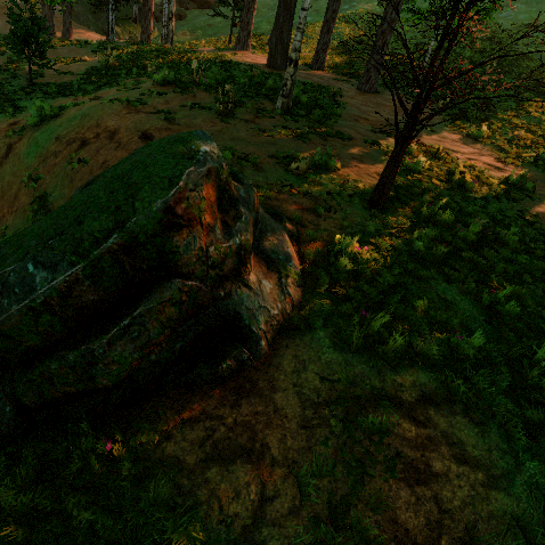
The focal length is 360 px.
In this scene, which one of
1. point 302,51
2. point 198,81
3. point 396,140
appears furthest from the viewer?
point 302,51

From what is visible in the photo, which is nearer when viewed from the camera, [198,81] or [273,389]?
[273,389]

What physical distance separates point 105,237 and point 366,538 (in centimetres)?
302

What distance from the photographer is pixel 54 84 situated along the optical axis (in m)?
15.0

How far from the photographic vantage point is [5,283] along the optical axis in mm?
2764

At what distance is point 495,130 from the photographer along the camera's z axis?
13264 mm

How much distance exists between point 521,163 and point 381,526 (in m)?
11.6

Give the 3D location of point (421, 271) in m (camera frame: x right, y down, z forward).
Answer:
(2.17, -0.03, 5.44)

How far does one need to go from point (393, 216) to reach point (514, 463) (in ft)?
14.0

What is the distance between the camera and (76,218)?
2952 millimetres

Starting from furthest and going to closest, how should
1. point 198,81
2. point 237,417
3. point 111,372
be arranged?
1. point 198,81
2. point 237,417
3. point 111,372

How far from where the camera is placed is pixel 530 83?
1823 centimetres

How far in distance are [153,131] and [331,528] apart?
807 cm

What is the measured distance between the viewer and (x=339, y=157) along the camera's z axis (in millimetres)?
8416

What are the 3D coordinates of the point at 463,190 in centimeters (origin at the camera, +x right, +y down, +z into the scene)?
(431, -188, 832)

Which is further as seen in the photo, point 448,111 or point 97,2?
point 97,2

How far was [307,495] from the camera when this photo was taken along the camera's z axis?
9.81 feet

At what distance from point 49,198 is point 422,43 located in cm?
2851

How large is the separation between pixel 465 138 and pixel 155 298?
42.6 feet

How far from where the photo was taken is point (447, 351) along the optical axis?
4.32m

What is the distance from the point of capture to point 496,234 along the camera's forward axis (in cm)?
687

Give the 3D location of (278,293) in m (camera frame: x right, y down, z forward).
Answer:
(0.07, 0.23, 4.30)
